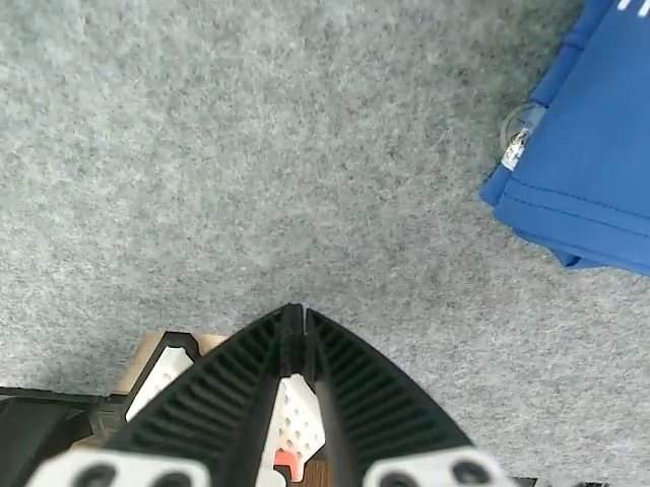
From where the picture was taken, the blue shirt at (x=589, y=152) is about 156mm away.
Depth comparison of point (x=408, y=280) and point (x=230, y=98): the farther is point (x=408, y=280).
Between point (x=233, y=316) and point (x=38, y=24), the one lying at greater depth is point (x=233, y=316).
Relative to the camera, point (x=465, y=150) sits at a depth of 182mm.
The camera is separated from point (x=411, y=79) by 170mm.
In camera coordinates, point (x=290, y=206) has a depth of 199mm.
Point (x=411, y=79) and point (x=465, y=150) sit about 36mm from each other.
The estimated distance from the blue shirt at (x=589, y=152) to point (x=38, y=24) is 203mm.
